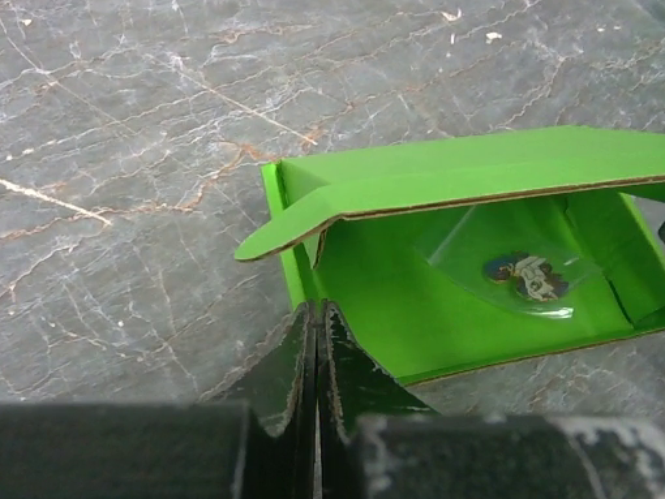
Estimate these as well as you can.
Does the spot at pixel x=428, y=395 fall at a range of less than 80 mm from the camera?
No
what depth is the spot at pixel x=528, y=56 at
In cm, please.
Around 26.1 cm
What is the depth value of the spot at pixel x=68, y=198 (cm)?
Around 19.4 cm
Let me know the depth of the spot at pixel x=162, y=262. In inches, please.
Around 7.3 in
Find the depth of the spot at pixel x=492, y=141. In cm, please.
Around 17.0 cm
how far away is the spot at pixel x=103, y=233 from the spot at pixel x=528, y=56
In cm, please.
Around 22.0 cm
